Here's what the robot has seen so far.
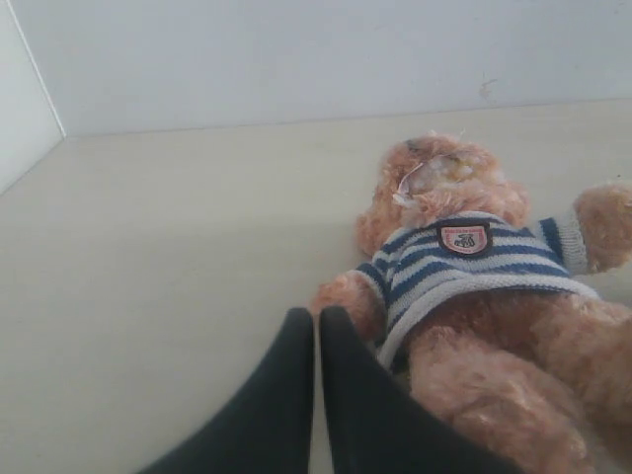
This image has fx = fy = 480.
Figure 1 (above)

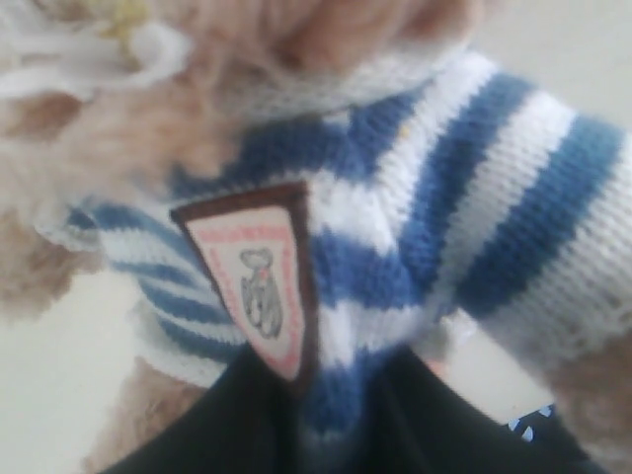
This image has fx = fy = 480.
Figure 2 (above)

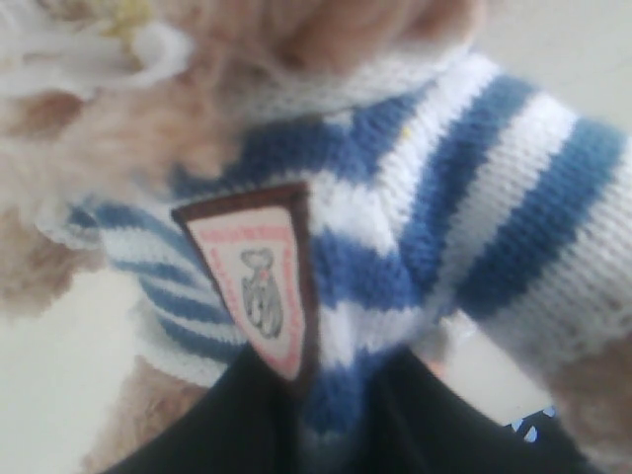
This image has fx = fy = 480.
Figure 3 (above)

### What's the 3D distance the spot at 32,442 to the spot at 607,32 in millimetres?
around 420 millimeters

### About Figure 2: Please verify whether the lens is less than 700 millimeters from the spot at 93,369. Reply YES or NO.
YES

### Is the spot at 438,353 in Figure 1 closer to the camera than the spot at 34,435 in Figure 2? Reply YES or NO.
YES

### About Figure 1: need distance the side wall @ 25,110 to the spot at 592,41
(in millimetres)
around 700 millimeters

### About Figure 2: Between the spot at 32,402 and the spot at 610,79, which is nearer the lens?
the spot at 610,79

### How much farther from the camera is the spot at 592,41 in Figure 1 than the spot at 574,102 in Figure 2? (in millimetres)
362 millimeters

